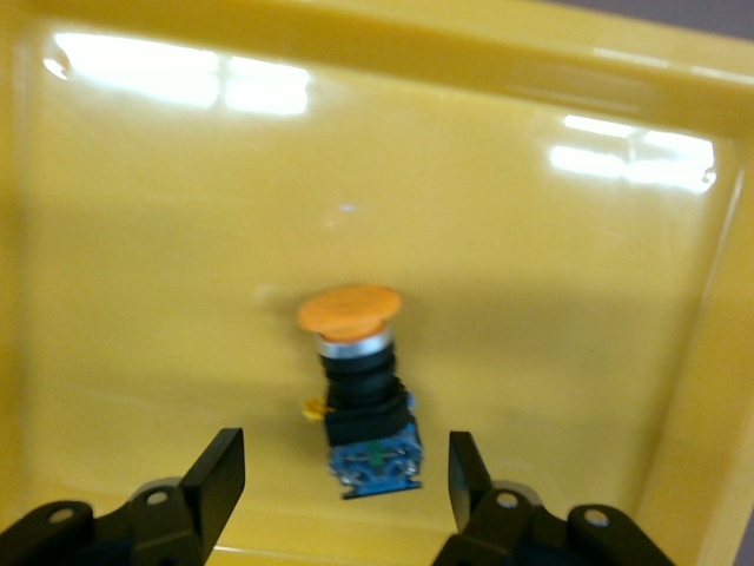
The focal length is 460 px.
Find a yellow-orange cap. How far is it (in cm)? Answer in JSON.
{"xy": [351, 313], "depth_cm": 16.7}
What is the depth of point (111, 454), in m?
0.201
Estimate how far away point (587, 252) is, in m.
0.189
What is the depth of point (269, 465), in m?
0.206
